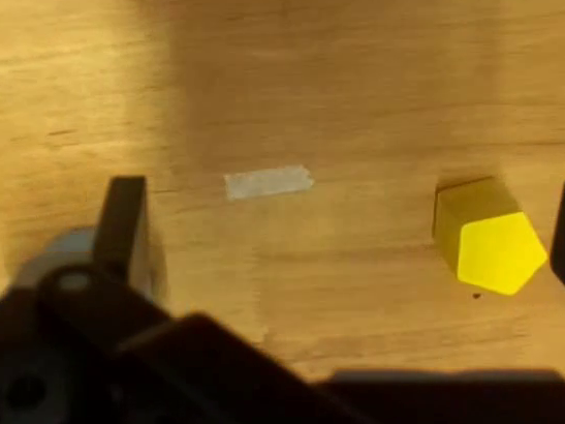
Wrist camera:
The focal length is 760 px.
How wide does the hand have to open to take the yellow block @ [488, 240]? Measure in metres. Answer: approx. 0.039 metres
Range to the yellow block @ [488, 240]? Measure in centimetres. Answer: approx. 33.1 centimetres
